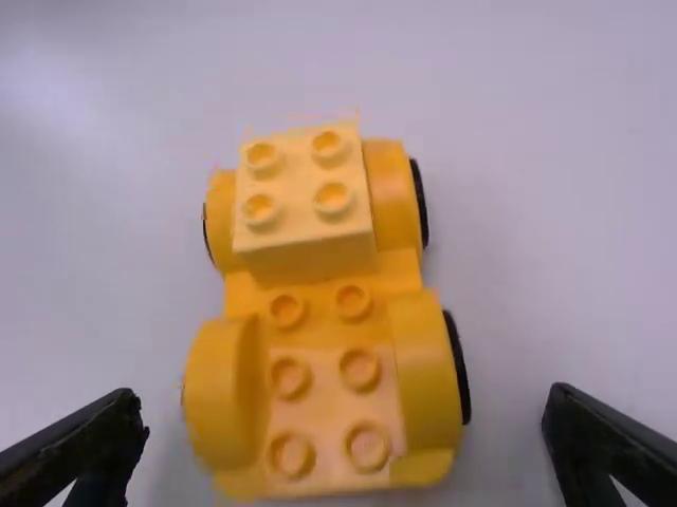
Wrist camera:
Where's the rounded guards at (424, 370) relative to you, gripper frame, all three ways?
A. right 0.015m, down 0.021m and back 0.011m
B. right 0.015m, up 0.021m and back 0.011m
B. right 0.015m, up 0.021m and back 0.011m
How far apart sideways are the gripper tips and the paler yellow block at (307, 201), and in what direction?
left 0.008m
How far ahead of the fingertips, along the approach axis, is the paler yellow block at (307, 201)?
0.017m
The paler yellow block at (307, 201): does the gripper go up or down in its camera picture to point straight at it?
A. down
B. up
B. up
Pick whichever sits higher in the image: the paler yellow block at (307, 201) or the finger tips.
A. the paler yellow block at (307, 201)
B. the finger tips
A. the paler yellow block at (307, 201)
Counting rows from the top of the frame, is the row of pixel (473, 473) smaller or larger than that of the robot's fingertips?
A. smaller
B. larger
B. larger
